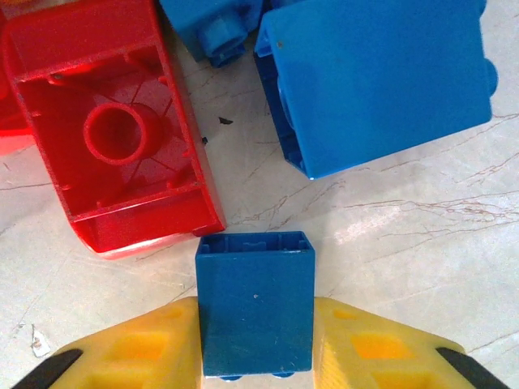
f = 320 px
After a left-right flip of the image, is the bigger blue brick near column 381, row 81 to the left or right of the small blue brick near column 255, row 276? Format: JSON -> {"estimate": "left"}
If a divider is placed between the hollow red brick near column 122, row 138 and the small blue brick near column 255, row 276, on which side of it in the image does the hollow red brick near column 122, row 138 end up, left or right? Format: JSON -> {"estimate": "left"}
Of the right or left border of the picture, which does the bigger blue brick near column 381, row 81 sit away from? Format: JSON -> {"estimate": "left"}
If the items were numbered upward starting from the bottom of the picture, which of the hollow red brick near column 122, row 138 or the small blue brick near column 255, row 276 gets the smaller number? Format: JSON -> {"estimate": "the small blue brick"}
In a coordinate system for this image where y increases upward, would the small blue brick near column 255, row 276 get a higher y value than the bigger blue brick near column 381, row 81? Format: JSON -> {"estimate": "no"}
